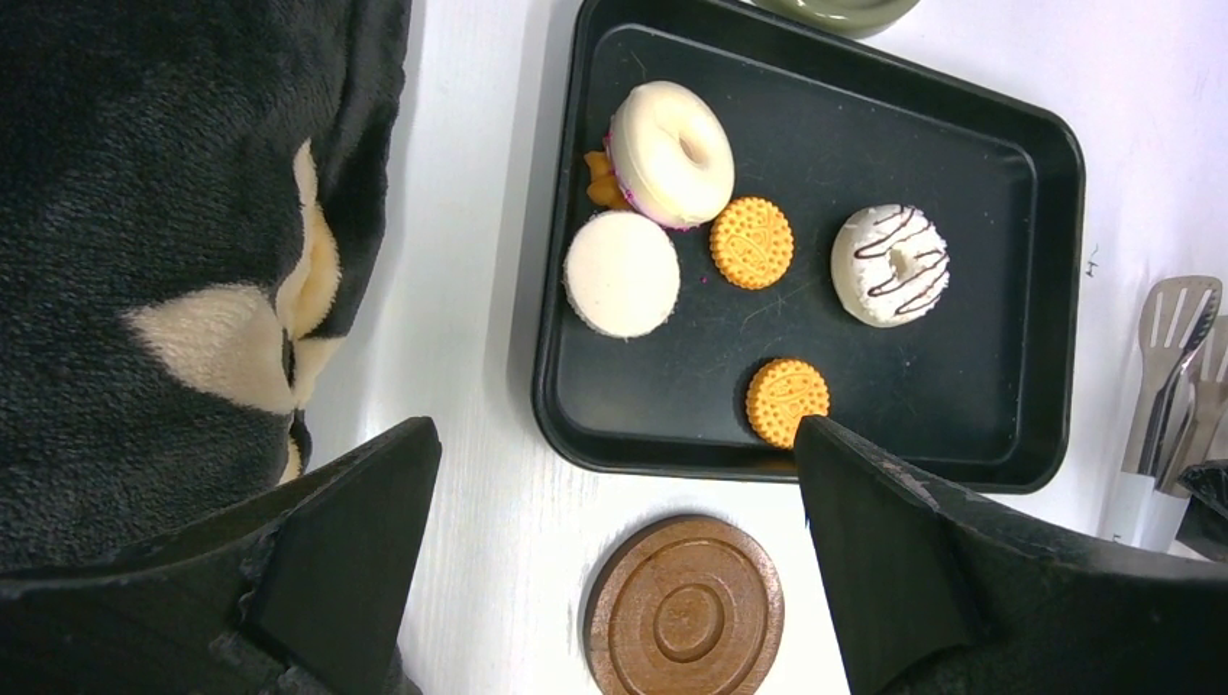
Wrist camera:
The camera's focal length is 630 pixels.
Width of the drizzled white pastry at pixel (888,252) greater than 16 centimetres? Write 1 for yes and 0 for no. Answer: 0
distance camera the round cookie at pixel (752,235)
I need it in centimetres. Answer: 32.9 centimetres from the camera.
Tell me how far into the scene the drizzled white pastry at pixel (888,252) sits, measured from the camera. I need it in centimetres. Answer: It's roughly 33.9 centimetres from the lens.
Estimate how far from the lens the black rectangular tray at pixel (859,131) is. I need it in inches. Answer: About 14.5 inches from the camera.
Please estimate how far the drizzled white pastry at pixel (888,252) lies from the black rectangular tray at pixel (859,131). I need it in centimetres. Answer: About 8.2 centimetres apart.
